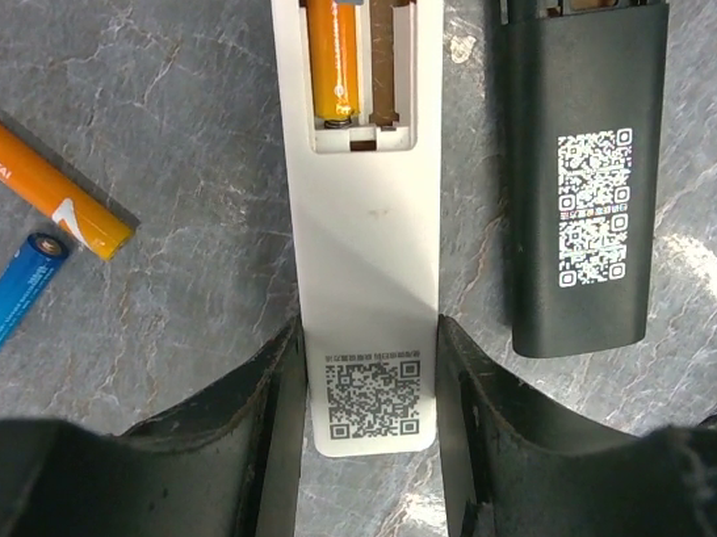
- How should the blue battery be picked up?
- Grip gently across its sides; it can roll.
- Let me know the depth of the blue battery at <11, 300>.
- 137 millimetres.
- From the viewpoint of this shot, is the spot at <175, 66> under 220 millimetres away?
- Yes.
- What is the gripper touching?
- The gripper's fingers are on either side of the lower end of the white remote.
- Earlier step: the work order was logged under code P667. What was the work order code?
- P667
- How far away from the viewer does the black remote at <588, 171> sit?
- 125 millimetres.
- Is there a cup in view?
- No, there is no cup in view.
